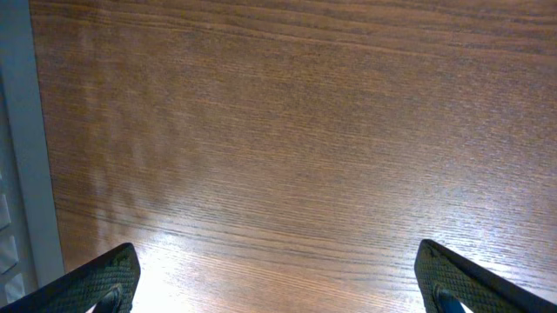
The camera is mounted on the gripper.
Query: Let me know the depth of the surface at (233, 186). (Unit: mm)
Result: Its depth is about 215 mm.
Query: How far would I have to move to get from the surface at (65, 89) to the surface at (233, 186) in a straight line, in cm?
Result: Around 15.1 cm, point to point.
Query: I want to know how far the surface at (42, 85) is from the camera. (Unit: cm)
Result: That's 22.1 cm.
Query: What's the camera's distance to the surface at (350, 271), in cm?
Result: Depth: 21.9 cm.
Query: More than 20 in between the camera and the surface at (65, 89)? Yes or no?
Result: No.
